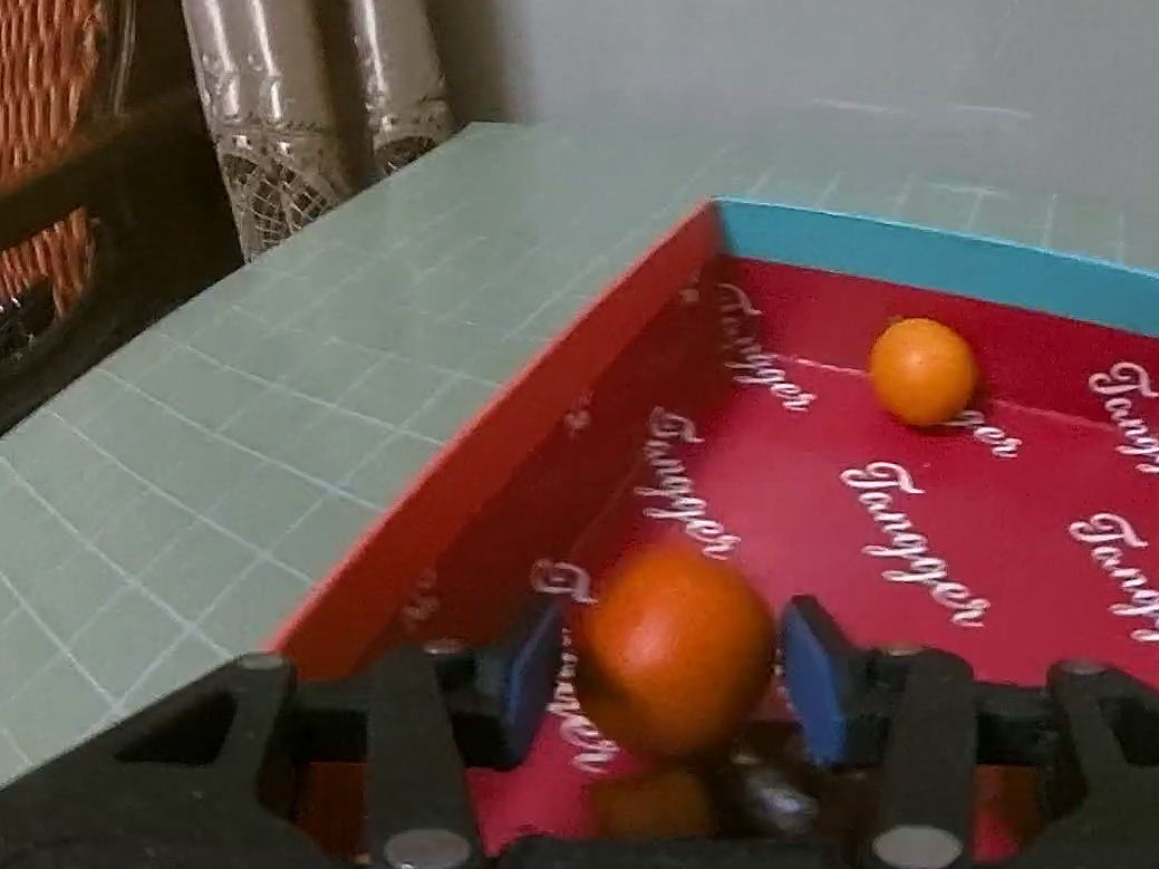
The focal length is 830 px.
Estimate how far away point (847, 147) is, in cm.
47.7
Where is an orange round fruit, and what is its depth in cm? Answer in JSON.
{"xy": [674, 643], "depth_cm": 12.6}
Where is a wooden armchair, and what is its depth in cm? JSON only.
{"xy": [128, 214], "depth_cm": 56.3}
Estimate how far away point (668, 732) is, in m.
0.127
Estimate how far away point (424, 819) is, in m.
0.063
